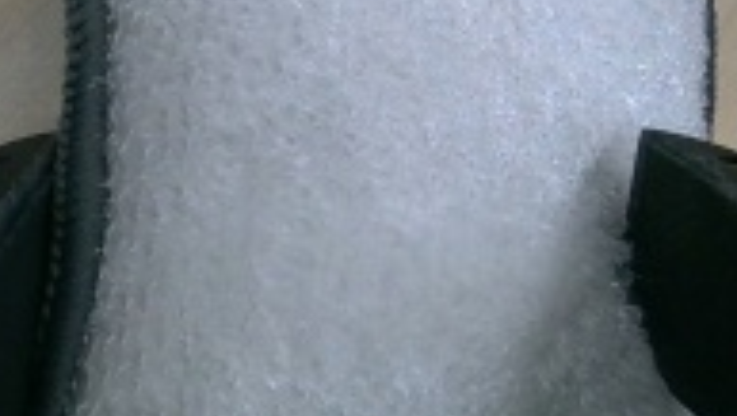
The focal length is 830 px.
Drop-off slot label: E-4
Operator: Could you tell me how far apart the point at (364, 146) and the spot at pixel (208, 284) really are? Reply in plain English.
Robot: Roughly 2.4 centimeters.
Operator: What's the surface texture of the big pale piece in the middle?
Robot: It looks fuzzy and fibrous, like short looped pile.
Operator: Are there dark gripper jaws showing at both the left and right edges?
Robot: Yes, a dark jaw is visible on each side.
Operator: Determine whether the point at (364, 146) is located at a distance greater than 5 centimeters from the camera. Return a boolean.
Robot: true
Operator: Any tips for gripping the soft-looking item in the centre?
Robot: Close the jaws gently from both sides, since the fuzzy material looks soft and could squash or shift.
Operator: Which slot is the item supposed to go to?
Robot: It should go to slot E-4.
